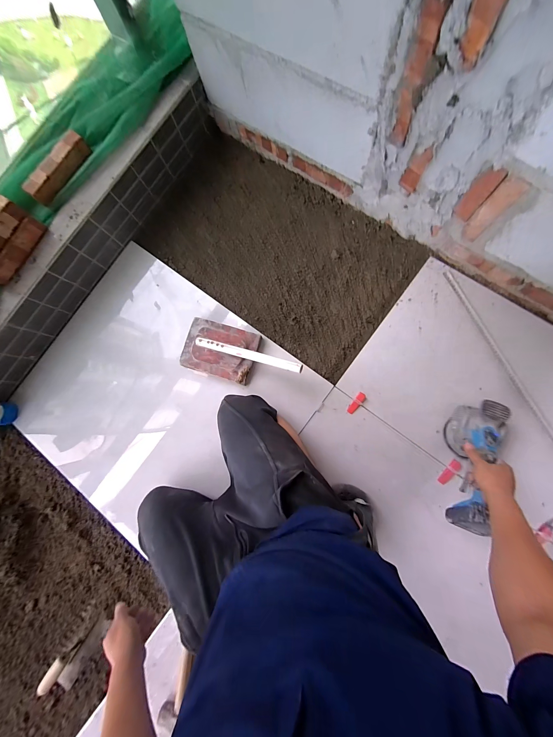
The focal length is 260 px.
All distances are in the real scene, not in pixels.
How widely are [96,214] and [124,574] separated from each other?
1.09 metres

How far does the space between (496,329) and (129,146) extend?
1.20 m

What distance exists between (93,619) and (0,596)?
11.69 inches

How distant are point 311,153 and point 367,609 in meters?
1.02

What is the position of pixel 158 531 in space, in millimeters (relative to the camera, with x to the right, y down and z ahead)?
(-275, 380, 607)

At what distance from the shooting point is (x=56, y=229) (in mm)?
781

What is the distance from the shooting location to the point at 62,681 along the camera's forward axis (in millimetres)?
737

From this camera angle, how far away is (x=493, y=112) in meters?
0.45

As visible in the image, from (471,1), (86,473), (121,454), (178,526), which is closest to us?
(471,1)

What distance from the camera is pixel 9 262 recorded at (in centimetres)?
76.5

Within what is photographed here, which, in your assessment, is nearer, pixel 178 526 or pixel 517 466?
pixel 178 526

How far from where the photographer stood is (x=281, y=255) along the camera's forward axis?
0.86 metres

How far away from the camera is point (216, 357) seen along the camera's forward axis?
30.83 inches

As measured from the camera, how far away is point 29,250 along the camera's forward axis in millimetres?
770

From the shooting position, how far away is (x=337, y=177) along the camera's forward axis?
2.560 feet

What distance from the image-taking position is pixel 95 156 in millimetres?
788

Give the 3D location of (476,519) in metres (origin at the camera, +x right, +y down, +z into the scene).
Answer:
(0.405, 0.307, 0.528)

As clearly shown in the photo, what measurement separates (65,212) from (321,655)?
3.685ft

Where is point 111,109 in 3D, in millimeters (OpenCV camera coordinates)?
(-493, -773, 777)

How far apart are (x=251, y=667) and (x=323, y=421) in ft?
1.82

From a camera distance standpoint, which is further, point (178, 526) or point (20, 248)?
point (20, 248)

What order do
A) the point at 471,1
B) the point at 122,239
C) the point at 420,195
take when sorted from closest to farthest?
the point at 471,1
the point at 420,195
the point at 122,239

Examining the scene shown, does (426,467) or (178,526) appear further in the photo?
(426,467)
